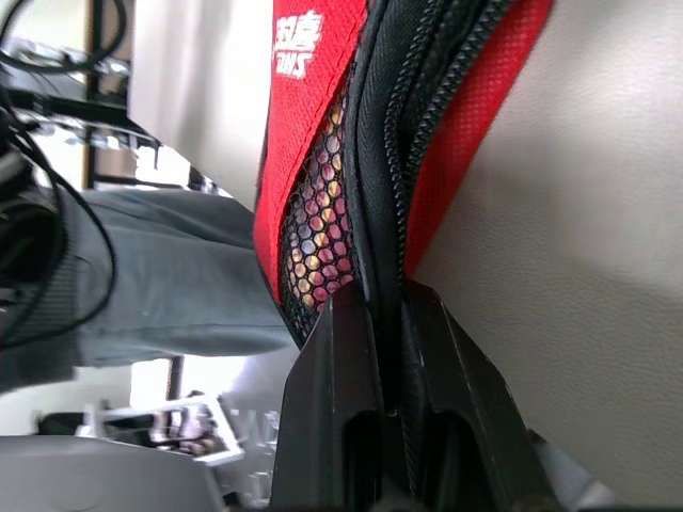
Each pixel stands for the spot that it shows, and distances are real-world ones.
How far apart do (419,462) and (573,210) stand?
56mm

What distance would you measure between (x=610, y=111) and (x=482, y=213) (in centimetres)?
3.2

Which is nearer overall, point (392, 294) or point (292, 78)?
point (392, 294)

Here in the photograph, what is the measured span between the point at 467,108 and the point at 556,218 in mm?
29

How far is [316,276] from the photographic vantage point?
0.322ft

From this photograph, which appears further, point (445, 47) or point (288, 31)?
point (288, 31)

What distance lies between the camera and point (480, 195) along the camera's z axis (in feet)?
0.32

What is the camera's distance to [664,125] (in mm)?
70

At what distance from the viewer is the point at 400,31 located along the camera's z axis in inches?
2.79

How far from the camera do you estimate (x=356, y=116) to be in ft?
0.25

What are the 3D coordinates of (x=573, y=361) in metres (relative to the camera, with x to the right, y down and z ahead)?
(0.048, 0.021, 0.084)

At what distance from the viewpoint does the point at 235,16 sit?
240 millimetres

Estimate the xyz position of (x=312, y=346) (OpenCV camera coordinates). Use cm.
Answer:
(-0.4, 1.5, 7.1)

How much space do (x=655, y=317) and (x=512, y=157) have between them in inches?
1.62

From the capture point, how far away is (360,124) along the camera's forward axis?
7.7 cm

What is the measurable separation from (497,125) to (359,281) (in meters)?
0.04

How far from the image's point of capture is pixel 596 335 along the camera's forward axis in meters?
0.08

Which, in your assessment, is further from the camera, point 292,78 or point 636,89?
point 292,78

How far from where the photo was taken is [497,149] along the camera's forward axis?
0.09 m

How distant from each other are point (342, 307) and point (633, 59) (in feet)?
0.22

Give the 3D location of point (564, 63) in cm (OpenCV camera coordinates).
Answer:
(4.5, -3.8, 8.1)
